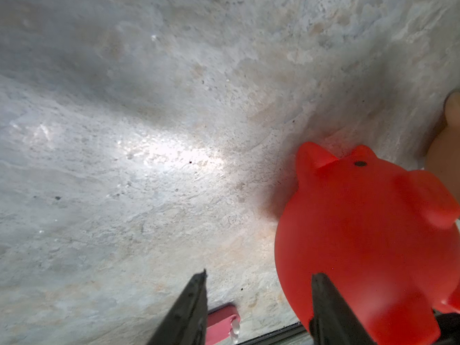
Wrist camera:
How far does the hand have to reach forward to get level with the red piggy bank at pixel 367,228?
approximately 1.0 in
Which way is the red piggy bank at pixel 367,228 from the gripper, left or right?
right
